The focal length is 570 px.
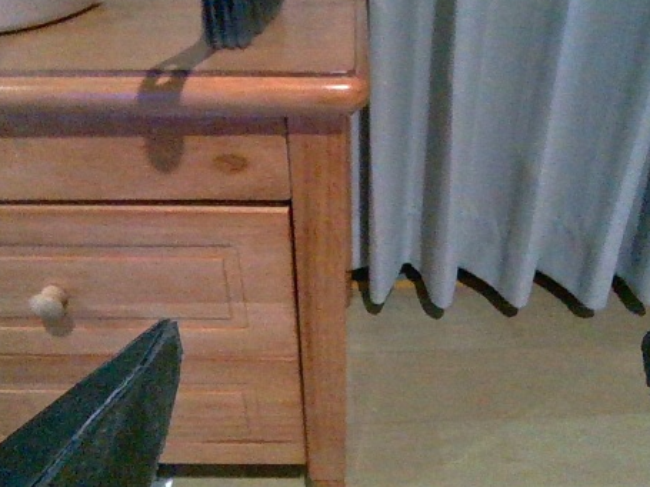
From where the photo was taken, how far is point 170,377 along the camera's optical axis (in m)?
0.10

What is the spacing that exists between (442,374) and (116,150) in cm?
62.7

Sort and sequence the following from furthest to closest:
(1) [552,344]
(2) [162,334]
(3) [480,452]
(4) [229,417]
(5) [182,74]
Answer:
(1) [552,344] → (3) [480,452] → (4) [229,417] → (5) [182,74] → (2) [162,334]

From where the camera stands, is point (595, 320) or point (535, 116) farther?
point (595, 320)

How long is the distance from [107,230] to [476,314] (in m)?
0.70

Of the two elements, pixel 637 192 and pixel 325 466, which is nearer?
pixel 325 466

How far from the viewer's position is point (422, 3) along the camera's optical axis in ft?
2.22

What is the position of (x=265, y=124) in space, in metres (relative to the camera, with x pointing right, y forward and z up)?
(-0.040, 0.381, 0.080)

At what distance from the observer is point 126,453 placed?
0.09 m

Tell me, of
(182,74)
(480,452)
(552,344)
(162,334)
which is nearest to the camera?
(162,334)

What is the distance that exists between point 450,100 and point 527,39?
12.6 centimetres

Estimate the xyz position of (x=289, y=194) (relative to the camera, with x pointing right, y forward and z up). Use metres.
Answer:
(-0.026, 0.416, 0.036)

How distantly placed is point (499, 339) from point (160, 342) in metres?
0.90

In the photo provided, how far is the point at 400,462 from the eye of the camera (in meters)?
0.73

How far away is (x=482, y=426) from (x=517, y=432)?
4.8cm

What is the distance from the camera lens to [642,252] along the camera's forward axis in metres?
0.83

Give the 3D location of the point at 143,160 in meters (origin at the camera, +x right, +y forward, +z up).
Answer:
(-0.125, 0.400, 0.058)

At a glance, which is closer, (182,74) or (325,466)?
(182,74)

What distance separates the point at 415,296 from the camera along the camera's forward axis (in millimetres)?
1016

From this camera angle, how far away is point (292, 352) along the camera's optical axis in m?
0.50

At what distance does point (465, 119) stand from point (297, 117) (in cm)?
42.5

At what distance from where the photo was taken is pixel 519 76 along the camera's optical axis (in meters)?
0.73

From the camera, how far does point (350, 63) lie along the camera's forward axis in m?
0.38
